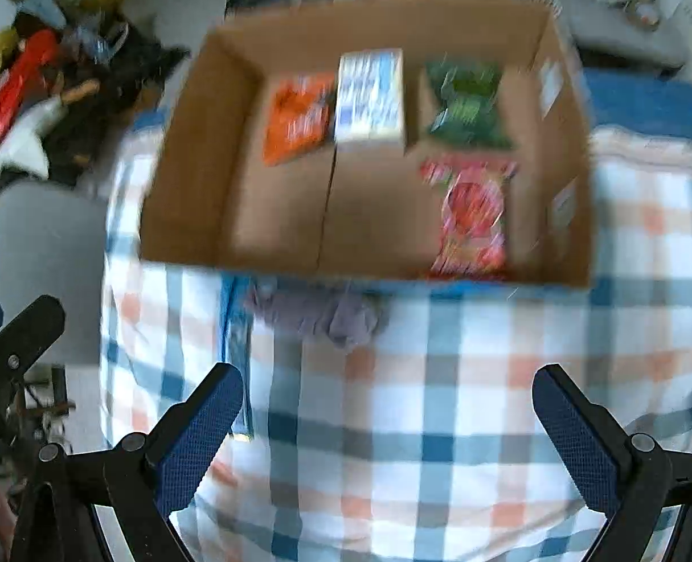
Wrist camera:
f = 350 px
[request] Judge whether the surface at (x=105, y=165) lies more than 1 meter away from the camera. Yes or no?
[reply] yes
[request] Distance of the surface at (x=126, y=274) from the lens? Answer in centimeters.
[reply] about 38.1 centimeters
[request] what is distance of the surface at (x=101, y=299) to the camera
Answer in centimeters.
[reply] about 68.9 centimeters
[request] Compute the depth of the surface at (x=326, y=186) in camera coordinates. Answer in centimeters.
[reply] about 32.2 centimeters
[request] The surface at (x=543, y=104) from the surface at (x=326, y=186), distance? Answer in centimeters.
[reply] about 22.0 centimeters
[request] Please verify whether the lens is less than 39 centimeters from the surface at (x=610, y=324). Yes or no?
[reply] yes
